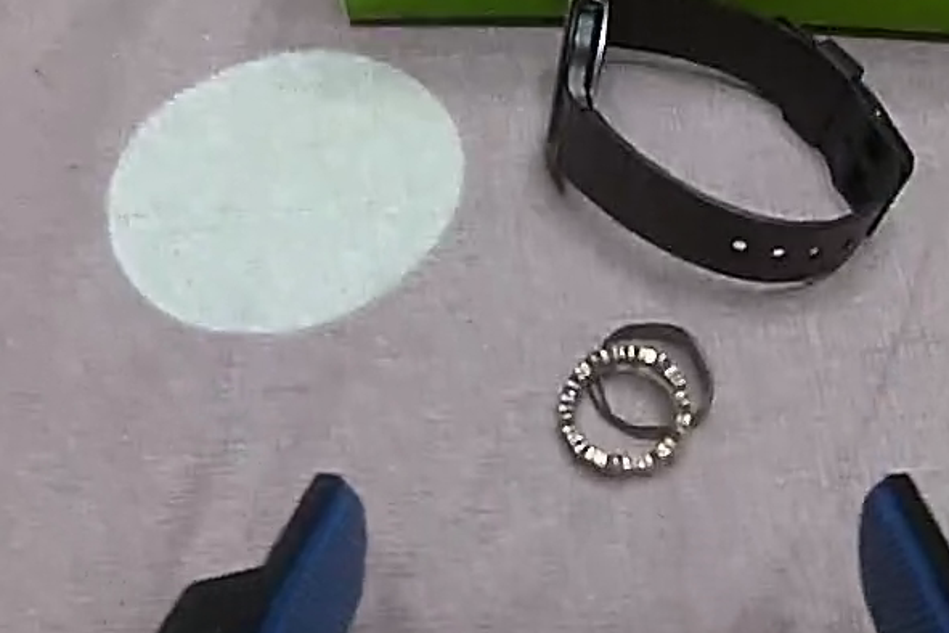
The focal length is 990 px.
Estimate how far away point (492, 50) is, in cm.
21.0
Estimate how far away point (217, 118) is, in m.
0.194
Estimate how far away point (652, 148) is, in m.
0.197
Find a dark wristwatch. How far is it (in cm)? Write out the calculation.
Location: (781, 61)
Edge pixels: (555, 88), (898, 191)
Size in pixels = √((898 - 555)² + (191 - 88)²) = 358 px
Actual size ≈ 6.6 cm
Depth = focal length × actual size / size in pixels = 990 × 6.6 / 358 = 18.3 cm
